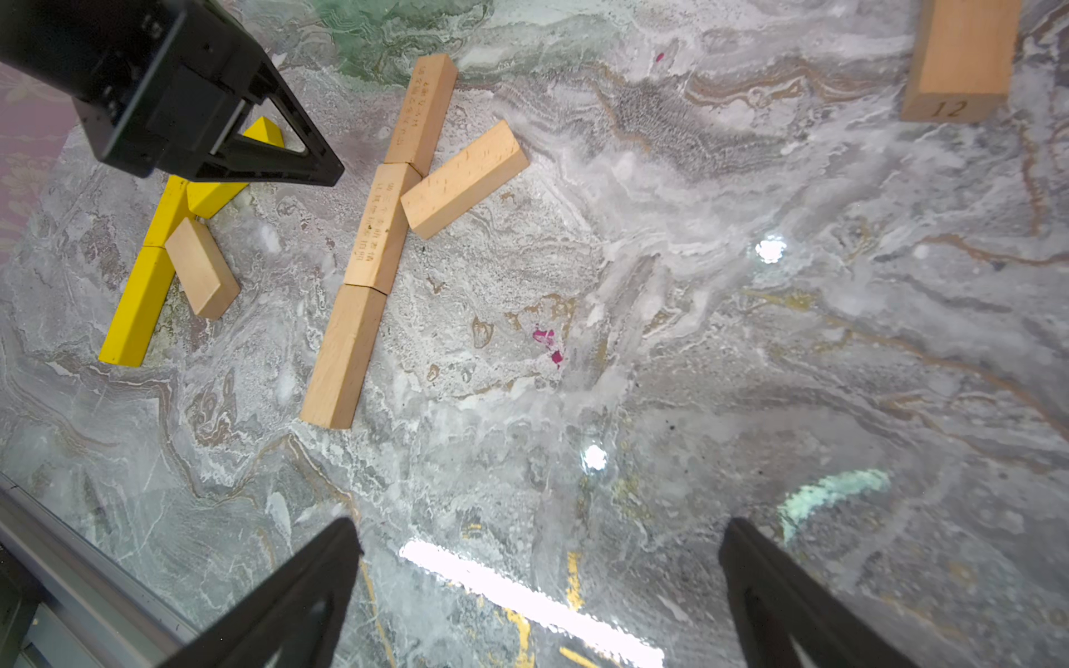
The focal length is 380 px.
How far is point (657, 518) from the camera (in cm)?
15.1
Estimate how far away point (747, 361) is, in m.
0.153
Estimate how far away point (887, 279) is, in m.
0.143
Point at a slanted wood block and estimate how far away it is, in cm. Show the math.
Pixel: (202, 270)
Opposite edges: (180, 280), (223, 257)
Size in the image = √((223 - 180)² + (280 - 257)²) = 49 px
True size ≈ 3.7 cm
Distance = focal length · true size / size in the image = 380 · 3.7 / 49 = 28.7 cm
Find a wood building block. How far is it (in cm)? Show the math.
Pixel: (421, 121)
Opposite edges: (407, 163), (441, 54)
Size in the image = √((441 - 407)² + (163 - 54)²) = 114 px
True size ≈ 7.3 cm
Distance = focal length · true size / size in the image = 380 · 7.3 / 114 = 24.3 cm
